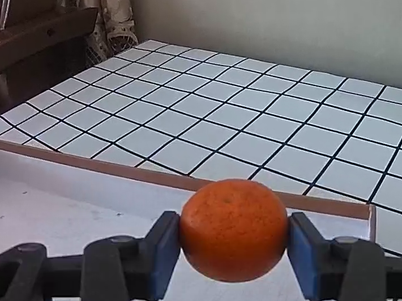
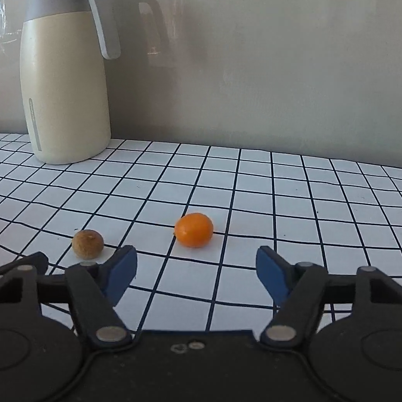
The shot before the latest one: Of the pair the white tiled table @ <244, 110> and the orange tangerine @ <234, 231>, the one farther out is the white tiled table.
